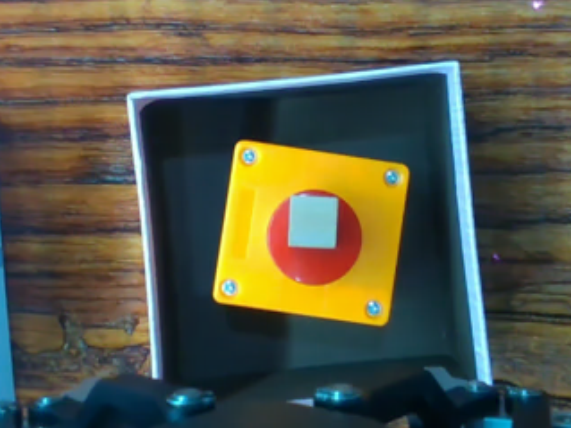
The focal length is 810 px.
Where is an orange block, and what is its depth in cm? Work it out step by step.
Position in the image: (332, 282)
Edge pixels: (225, 220), (398, 246)
Apparent size = √((398 − 225)² + (246 − 220)²) = 175 px
Actual size ≈ 7.7 cm
Depth = focal length × actual size / apparent size = 810 × 7.7 / 175 = 35.6 cm
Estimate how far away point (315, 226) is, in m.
0.321
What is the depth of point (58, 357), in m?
0.426
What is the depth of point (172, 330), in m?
0.413
